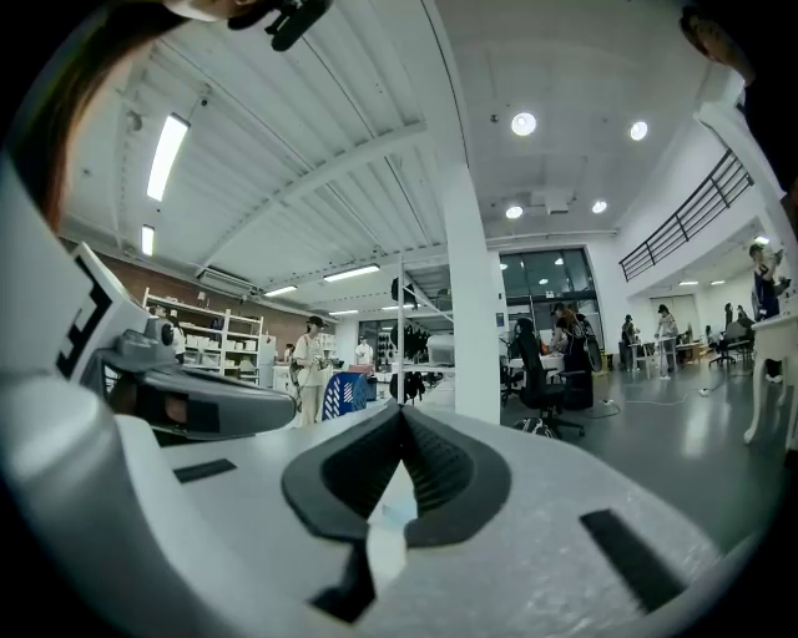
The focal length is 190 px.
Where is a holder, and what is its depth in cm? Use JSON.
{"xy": [339, 394], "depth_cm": 51.7}
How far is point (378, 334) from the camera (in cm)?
641.9
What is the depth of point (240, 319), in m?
4.07
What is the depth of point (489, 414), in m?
0.93
